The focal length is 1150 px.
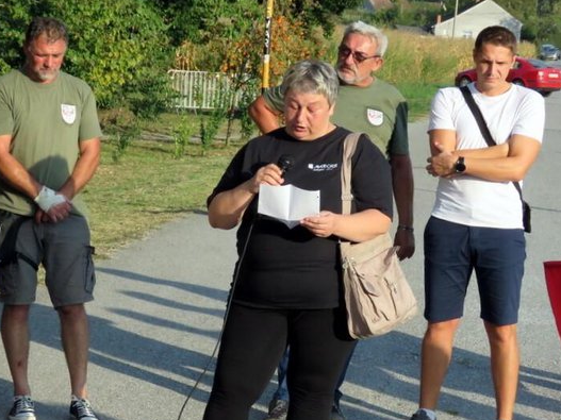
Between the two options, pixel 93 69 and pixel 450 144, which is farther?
pixel 93 69

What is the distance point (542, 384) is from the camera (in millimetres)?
6619

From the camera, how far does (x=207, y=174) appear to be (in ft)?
50.6

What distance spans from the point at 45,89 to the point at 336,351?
2035 millimetres

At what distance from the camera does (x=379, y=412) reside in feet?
19.6

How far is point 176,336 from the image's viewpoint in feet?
24.1

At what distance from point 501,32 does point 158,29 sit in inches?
513

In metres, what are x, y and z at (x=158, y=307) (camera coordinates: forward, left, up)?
(8.06, 0.86, -0.69)

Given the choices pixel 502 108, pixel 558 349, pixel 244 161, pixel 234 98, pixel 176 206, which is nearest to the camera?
pixel 244 161

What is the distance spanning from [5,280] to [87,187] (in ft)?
28.6

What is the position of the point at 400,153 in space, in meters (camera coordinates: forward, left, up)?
(5.74, -0.60, 0.28)

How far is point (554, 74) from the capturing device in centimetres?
4935

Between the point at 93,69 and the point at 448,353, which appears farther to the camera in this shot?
the point at 93,69

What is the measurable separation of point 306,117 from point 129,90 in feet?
42.0

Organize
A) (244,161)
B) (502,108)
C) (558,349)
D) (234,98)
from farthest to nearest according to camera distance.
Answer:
1. (234,98)
2. (558,349)
3. (502,108)
4. (244,161)

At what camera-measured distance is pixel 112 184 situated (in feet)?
47.3

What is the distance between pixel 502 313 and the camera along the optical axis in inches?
211

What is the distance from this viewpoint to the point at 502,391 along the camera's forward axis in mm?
5457

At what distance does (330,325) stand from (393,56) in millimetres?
40130

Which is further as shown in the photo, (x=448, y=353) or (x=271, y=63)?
(x=271, y=63)

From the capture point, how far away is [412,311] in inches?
178

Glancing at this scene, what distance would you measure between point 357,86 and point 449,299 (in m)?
1.12

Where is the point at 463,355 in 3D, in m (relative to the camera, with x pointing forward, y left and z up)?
(7.10, -1.13, -0.90)
